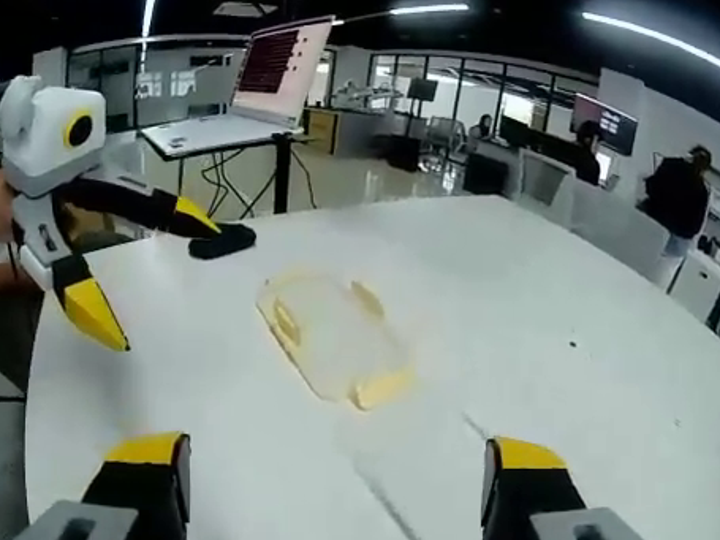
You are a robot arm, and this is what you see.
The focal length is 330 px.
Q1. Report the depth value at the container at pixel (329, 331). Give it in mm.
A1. around 337 millimetres

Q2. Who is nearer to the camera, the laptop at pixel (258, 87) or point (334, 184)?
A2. the laptop at pixel (258, 87)

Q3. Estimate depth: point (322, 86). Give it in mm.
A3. around 5342 millimetres

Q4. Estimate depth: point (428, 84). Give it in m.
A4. around 4.069 metres

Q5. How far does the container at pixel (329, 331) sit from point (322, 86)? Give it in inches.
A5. around 239.0 inches

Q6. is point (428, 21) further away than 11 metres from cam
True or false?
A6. false

